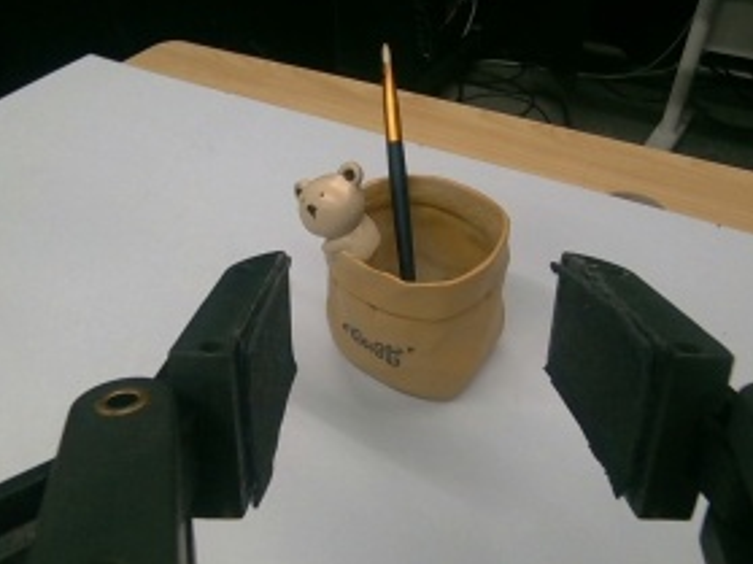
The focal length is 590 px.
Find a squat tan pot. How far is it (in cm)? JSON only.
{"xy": [414, 330], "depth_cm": 23.7}
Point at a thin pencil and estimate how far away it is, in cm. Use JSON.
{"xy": [395, 152], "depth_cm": 25.9}
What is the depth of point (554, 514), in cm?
23.2
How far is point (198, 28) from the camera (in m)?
1.192
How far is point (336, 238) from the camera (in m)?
0.236
